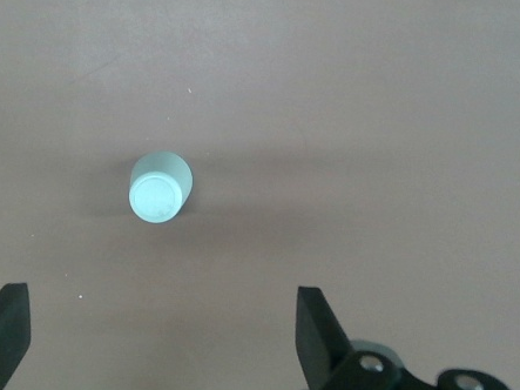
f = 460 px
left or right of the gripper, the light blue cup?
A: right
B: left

B

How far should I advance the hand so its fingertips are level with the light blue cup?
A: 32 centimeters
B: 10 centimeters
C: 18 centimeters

A

